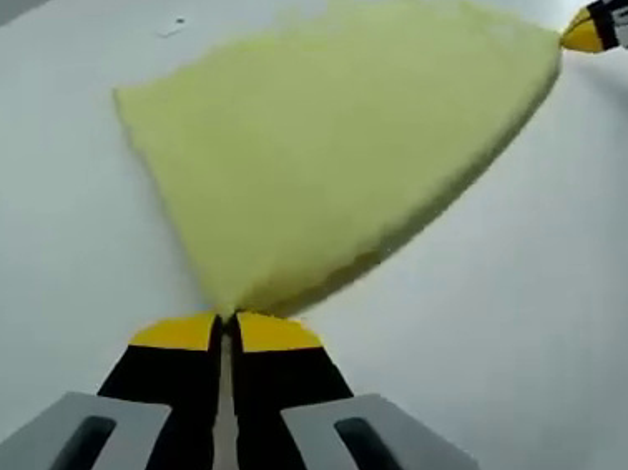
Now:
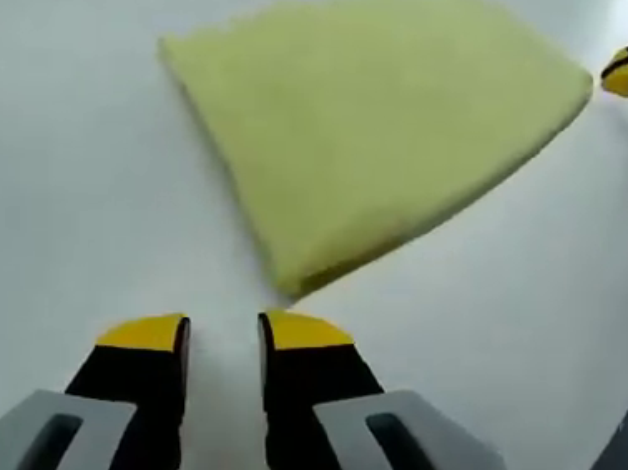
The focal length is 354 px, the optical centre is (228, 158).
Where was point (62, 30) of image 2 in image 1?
[3, 141]
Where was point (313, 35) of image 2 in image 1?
[311, 112]
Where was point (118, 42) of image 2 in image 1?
[66, 156]
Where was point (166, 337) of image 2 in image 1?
on the gripper
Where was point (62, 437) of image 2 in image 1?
on the gripper
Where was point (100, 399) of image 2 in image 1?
on the gripper
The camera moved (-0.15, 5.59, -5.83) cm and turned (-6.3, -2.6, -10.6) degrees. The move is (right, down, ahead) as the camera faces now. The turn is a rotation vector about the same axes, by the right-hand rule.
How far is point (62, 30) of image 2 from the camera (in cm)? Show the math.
In image 1: (3, 141)
Lens distortion: too large to triangulate
Depth by eye ≈ 33.0 cm
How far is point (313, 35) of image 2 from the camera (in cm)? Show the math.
In image 1: (311, 112)
Lens distortion: too large to triangulate
Depth by eye ≈ 25.4 cm
